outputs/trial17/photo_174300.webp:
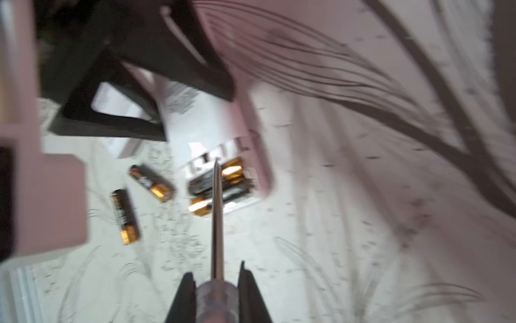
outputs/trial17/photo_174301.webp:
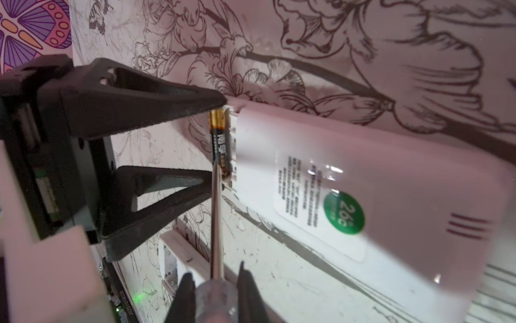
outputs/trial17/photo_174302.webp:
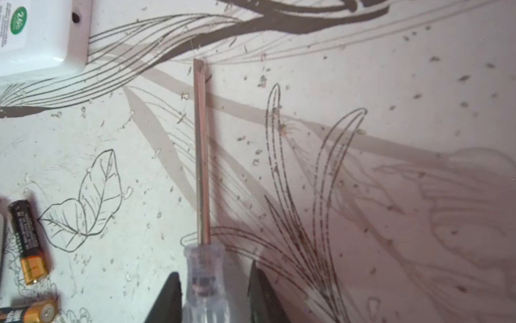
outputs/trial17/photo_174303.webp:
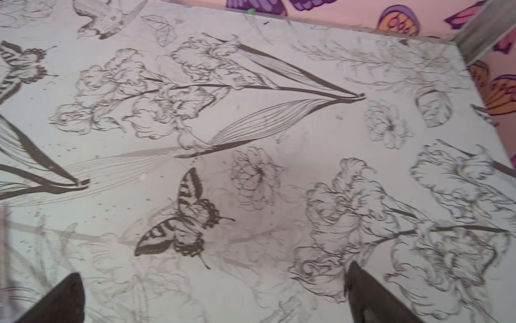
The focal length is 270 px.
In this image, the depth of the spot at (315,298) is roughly 25.0 cm.
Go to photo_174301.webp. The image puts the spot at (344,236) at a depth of 11.4 cm.
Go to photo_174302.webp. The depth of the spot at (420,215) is 9.1 cm.
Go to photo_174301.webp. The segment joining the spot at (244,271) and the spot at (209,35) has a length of 13.1 cm.
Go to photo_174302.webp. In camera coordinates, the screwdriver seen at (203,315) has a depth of 9.7 cm.
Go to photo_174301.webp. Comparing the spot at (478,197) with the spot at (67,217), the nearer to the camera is the spot at (478,197).
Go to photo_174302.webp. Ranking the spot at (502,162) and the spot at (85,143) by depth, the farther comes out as the spot at (85,143).
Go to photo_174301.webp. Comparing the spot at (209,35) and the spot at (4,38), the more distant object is the spot at (4,38).
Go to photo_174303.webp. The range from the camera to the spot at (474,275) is 29.2 cm.
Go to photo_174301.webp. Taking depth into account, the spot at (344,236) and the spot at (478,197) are 4.3 cm apart.
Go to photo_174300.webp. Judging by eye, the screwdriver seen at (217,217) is 11.5 cm from the camera.
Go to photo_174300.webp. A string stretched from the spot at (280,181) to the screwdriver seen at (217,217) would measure 5.4 cm.
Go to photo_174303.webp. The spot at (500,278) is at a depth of 29.6 cm.
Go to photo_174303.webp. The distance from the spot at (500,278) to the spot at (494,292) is 1.5 cm.
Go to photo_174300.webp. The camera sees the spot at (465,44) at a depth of 12.1 cm.
